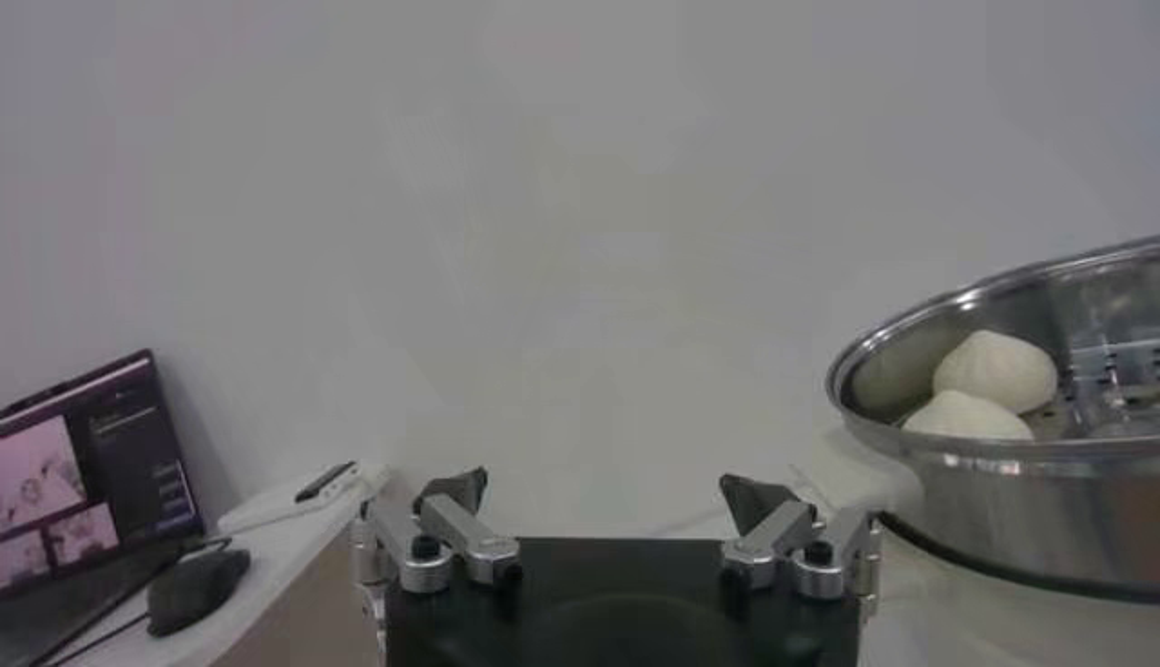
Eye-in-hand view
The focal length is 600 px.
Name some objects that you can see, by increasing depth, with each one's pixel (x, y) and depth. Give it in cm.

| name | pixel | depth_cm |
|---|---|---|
| metal steamer pot | [1077, 508] | 24.6 |
| white steamed bun | [952, 412] | 35.6 |
| white steamed bun | [1015, 374] | 41.3 |
| black computer mouse | [189, 591] | 50.0 |
| black laptop | [96, 499] | 78.2 |

